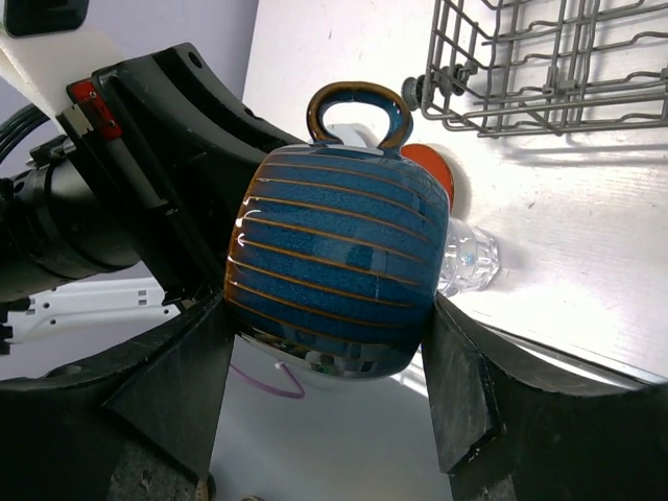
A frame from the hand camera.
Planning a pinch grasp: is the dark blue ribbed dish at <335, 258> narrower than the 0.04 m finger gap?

Nope.

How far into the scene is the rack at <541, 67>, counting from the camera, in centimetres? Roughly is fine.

37 cm.

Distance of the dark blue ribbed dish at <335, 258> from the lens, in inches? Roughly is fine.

4 in.

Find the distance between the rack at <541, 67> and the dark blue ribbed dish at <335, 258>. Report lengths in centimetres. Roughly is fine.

35 cm.

